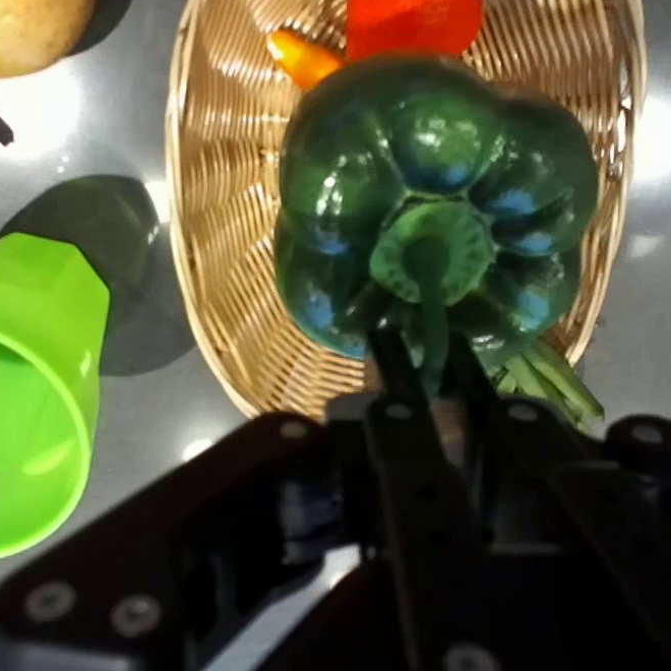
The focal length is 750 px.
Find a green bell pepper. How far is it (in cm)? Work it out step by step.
Location: (437, 176)
Endpoints: (436, 381), (445, 59)
Apparent span = sqrt((445 - 436)^2 + (381 - 59)^2) = 322 px
Real span ≈ 7.5 cm
Distance = focal length * real span / apparent span = 750 * 7.5 / 322 = 17.5 cm
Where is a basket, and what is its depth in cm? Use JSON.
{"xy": [559, 44], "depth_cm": 26.5}
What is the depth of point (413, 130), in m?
0.167
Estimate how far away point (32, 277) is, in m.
0.261
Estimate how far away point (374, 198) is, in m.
0.174
